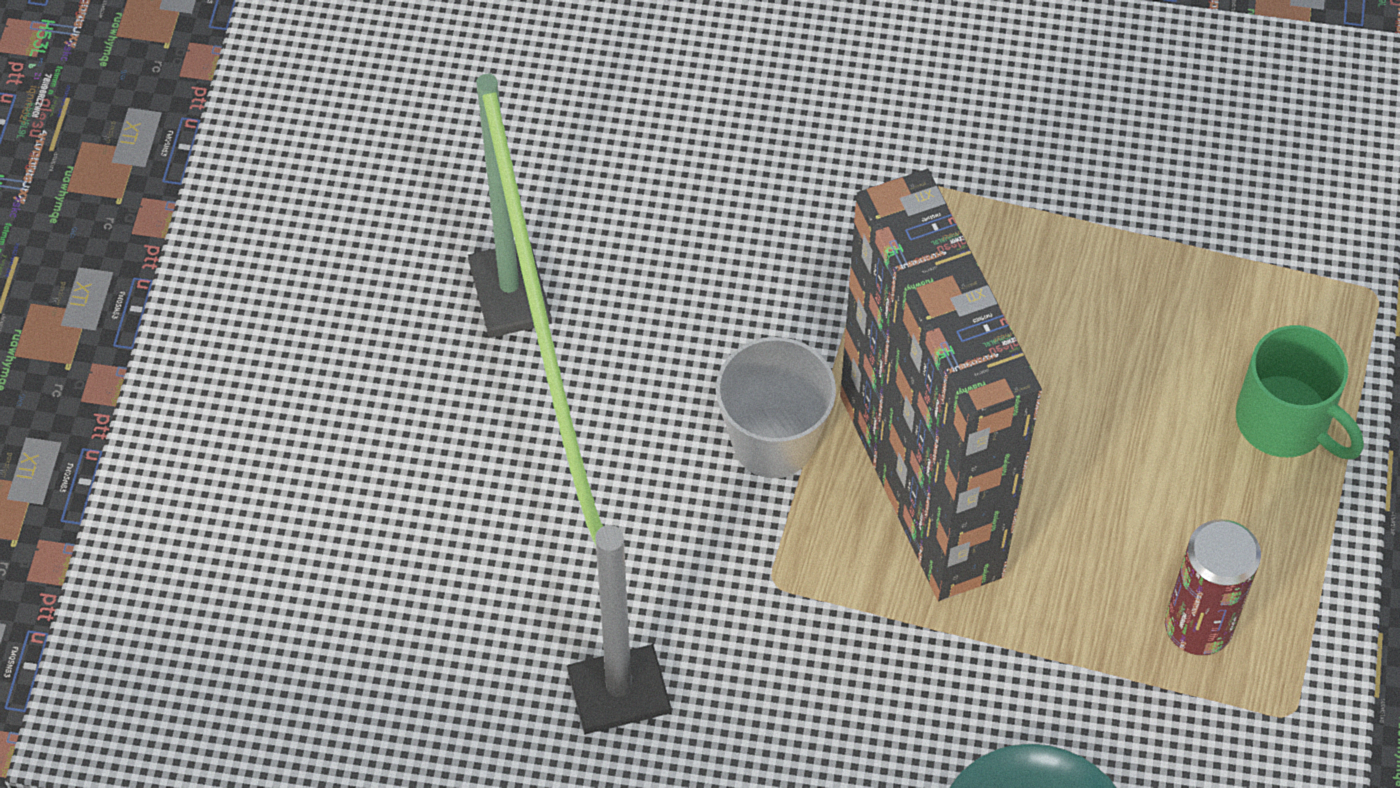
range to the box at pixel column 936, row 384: 2.08 m.
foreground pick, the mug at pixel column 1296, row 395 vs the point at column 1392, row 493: The mug at pixel column 1296, row 395.
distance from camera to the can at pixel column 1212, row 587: 2.16 m.
